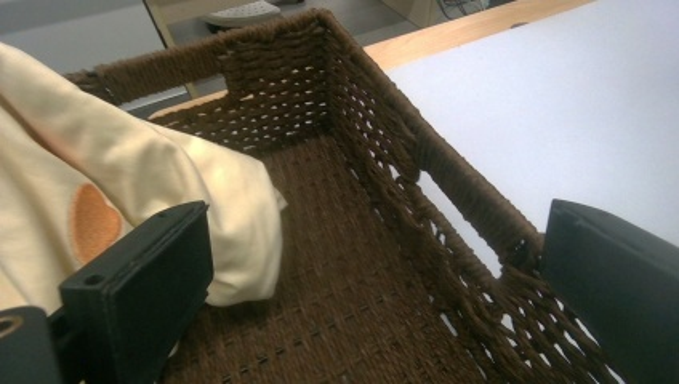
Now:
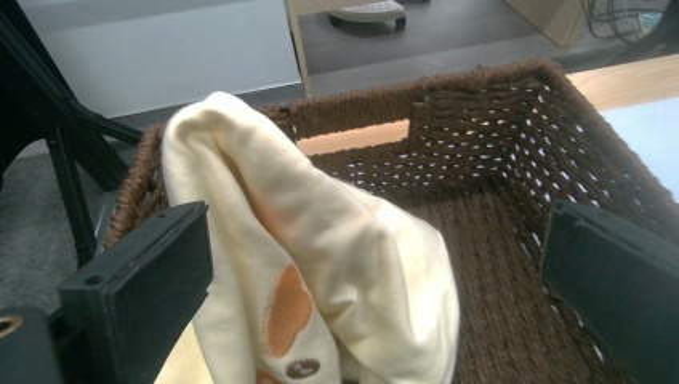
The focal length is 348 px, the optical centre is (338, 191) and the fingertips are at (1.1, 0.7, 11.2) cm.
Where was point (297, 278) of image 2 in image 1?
[98, 195]
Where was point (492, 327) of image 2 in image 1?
[326, 235]
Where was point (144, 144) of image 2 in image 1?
out of view
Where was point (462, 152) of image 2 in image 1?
[286, 101]
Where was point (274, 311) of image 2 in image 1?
[78, 224]
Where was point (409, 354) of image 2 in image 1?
[221, 246]
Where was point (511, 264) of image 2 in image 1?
[341, 185]
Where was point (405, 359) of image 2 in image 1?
[220, 251]
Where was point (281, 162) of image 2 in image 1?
[40, 85]
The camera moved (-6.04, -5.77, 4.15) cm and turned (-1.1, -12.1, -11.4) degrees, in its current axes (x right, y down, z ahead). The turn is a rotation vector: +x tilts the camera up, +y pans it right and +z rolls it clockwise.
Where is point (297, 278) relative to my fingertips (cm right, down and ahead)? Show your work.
Same point in image 1: (98, 195)
Lens distortion: small
Corrected for the turn = (98, 195) rotated by (1.1, 12.1, 11.4) degrees = (197, 153)
Parallax in y = 153 - 278 = -125 px
Pixels from centre = 153 - 191 = -38 px
Depth = (focal length * move down - pixels from centre * move ahead) / parallax = (348 * (-5.77) - (-38) * 4.15) / (-125) = (-2007.96 - (-157.7)) / (-125) = -1850.26 / (-125) = 14.8 cm
Right of the camera = (x - centre x) * depth / focal length = (297 - 338) * 14.8 / 348 = -1.7 cm
Down from the camera = (y - centre y) * depth / focal length = (278 - 191) * 14.8 / 348 = 3.7 cm
From the fingertips = (right, down, depth) - fingertips = (-1.7, 3.7, 14.8) - (1.1, 0.7, 11.2) = (-2.8, 3.0, 3.6) cm
Between the fingers? no
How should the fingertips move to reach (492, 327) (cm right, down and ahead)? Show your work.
Same point in image 1: (326, 235)
Lens distortion: small
Corrected for the turn = (326, 235) rotated by (1.1, 12.1, 11.4) degrees = (392, 233)
Parallax in x = 392 - 492 = -100 px
Pixels from centre = 392 - 338 = 54 px
Depth = (focal length * move right - pixels from centre * move ahead) / parallax = (348 * (-6.04) - 54 * 4.15) / (-100) = (-2101.92 - 224.1) / (-100) = -2326.02 / (-100) = 23.3 cm
Right of the camera: about 10.4 cm
Down from the camera: about 9.2 cm
From the fingertips = (right, down, depth) - fingertips = (10.4, 9.2, 23.3) - (1.1, 0.7, 11.2) = (9.3, 8.5, 12.1) cm
Between the fingers? no
